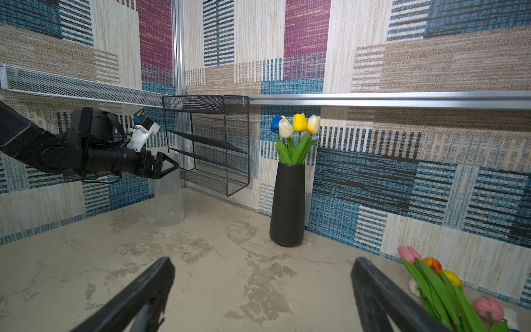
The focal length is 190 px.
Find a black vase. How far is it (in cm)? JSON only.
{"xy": [286, 227], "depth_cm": 49.8}
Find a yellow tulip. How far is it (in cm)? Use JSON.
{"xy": [450, 274], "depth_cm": 38.0}
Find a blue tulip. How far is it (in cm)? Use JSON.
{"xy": [277, 118], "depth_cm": 47.1}
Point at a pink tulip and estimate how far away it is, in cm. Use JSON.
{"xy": [484, 305], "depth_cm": 31.9}
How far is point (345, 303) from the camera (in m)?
0.359
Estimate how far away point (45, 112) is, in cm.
53.2
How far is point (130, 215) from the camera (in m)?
0.624
